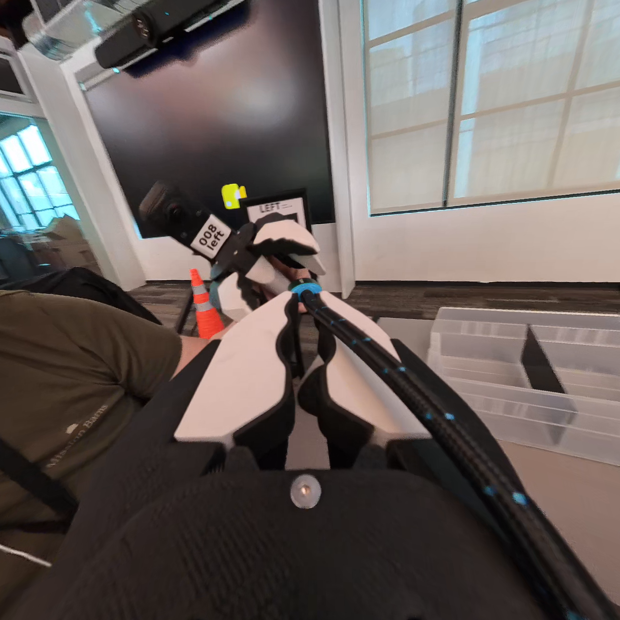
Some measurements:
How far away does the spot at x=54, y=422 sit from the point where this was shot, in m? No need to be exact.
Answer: 0.3
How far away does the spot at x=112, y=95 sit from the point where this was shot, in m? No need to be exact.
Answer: 1.6
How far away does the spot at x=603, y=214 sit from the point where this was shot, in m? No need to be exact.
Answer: 2.0
